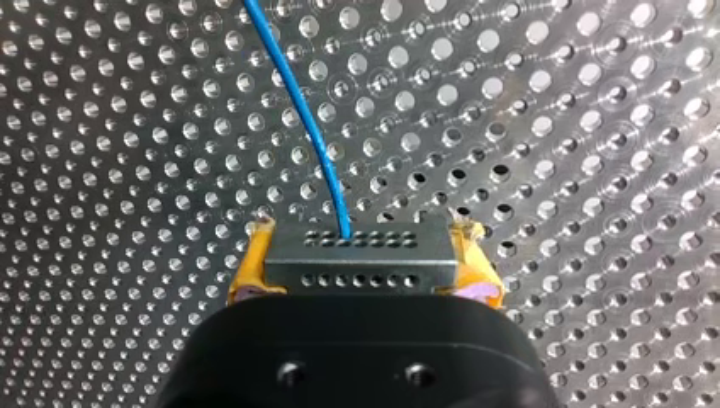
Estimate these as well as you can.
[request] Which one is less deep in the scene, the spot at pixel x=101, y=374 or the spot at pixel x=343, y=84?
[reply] The spot at pixel x=343, y=84 is nearer the lens.
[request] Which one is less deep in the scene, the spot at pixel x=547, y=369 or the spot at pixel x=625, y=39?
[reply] The spot at pixel x=625, y=39 is nearer the lens.
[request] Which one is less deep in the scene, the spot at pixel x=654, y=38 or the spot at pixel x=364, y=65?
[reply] The spot at pixel x=654, y=38 is nearer the lens.
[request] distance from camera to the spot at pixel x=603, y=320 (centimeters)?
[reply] Close to 26.0cm.
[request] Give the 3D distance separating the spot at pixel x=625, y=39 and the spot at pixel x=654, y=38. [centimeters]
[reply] Estimated: 1.0cm.
